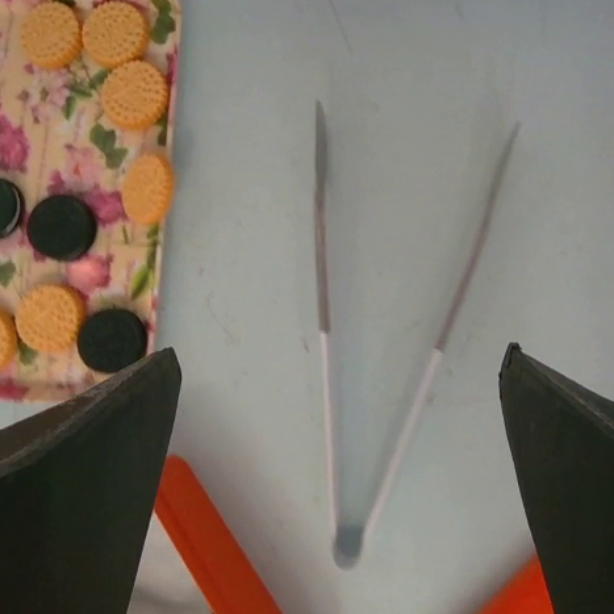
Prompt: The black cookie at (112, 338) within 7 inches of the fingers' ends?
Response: no

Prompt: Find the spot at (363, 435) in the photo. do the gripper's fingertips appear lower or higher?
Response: In the photo, the gripper's fingertips appear higher than the spot at (363, 435).

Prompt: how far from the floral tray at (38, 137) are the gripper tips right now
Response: It's 14.4 inches.

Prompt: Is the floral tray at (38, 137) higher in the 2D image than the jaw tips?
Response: Yes.

